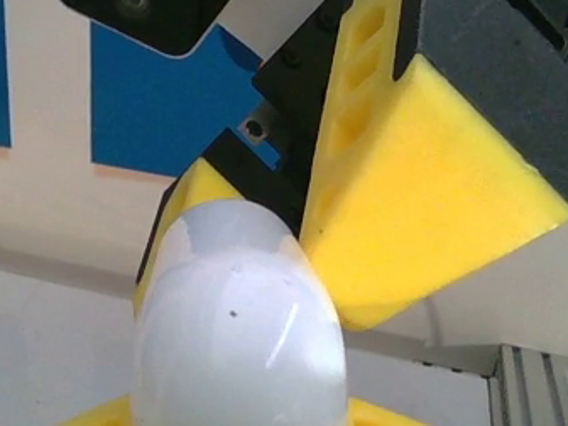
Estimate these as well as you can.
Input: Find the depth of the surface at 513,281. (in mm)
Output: 718
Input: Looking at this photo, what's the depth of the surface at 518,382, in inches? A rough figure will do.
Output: 27
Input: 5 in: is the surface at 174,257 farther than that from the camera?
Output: No
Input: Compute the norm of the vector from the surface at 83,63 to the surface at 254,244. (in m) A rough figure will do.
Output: 0.72
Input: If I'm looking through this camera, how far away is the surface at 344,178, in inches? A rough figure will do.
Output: 4
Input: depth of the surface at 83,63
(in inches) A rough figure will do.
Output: 29
